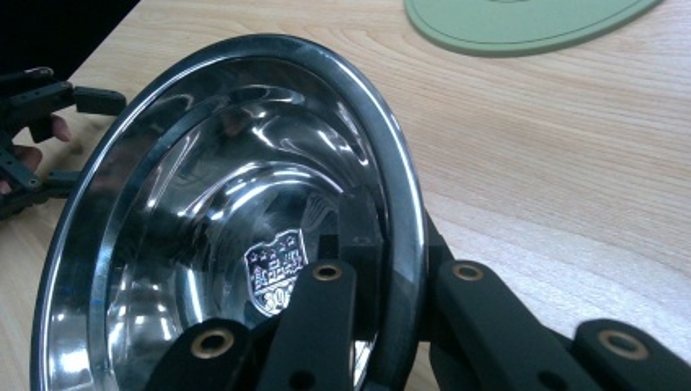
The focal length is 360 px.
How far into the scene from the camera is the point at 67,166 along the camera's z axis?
0.34 meters

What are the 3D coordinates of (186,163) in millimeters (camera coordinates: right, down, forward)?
(-80, -16, 180)

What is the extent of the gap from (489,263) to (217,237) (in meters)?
0.13

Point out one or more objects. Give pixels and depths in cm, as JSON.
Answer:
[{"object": "green mat", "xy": [523, 25], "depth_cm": 19.8}]

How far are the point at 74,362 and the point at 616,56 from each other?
280 millimetres

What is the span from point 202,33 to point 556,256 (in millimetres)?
369

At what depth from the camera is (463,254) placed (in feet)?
0.51

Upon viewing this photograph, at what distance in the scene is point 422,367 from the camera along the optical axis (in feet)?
0.43

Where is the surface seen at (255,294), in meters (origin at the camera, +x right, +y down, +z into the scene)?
(-0.042, 0.046, 0.165)

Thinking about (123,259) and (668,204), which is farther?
(123,259)

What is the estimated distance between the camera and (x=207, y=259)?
18.0cm

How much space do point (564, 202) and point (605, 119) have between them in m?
0.05

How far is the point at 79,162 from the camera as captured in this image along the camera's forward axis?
33.6 cm

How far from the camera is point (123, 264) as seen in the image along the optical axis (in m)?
0.17

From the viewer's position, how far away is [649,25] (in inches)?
6.79

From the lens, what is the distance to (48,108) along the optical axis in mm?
300

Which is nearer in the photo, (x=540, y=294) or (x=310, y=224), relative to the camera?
(x=540, y=294)

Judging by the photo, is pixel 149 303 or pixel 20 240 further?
pixel 20 240
